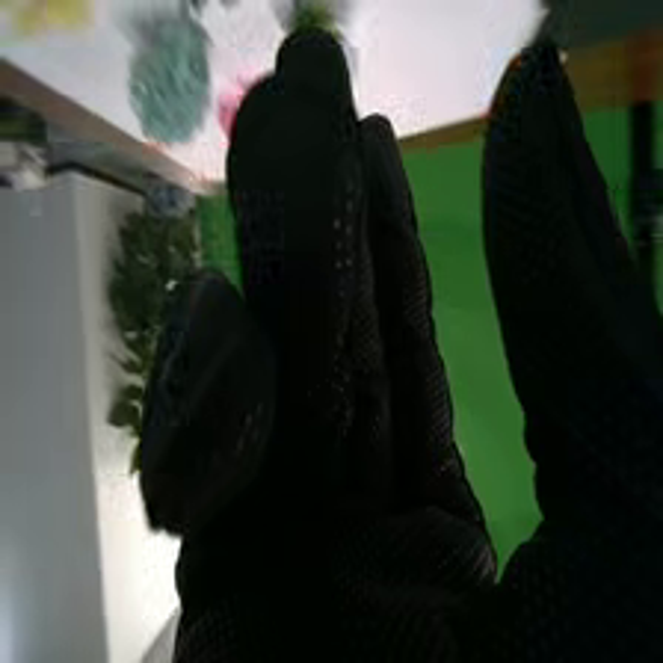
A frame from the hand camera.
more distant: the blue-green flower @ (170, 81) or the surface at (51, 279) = surface at (51, 279)
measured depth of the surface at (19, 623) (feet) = 8
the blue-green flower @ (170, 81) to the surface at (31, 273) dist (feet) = 10
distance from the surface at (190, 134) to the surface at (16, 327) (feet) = 11
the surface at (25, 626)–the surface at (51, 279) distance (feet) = 5
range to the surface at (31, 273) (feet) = 8
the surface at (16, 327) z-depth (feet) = 8
